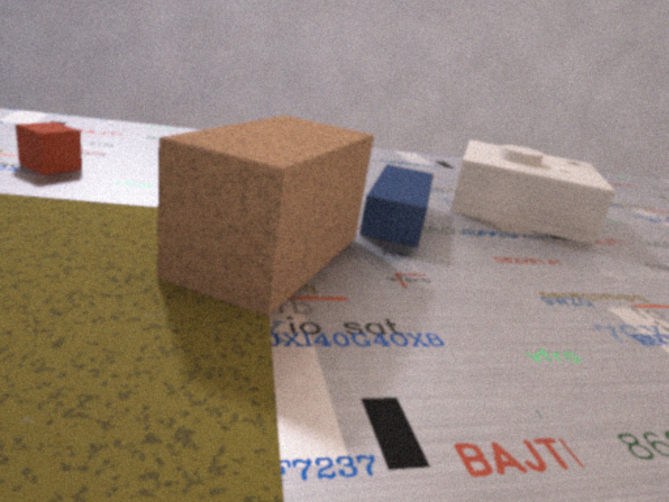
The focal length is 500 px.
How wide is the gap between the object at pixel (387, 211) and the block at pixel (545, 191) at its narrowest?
0.02 m

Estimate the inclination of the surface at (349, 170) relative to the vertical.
0°

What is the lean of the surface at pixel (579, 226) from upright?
0°

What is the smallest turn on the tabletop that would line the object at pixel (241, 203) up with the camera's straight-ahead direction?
18°

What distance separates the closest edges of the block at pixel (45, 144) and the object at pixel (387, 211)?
0.20 m

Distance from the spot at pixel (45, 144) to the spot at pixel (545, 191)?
0.35 m

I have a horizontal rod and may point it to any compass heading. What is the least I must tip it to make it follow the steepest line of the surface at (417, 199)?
1°

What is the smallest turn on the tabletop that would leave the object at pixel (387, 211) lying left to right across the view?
77°

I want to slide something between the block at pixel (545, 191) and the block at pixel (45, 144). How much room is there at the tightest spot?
0.28 m

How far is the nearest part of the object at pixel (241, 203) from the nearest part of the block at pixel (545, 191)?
0.12 m

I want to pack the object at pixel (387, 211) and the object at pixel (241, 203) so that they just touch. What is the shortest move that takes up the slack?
0.01 m

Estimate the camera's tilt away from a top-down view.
67°

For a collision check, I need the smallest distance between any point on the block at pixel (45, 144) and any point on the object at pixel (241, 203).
0.15 m

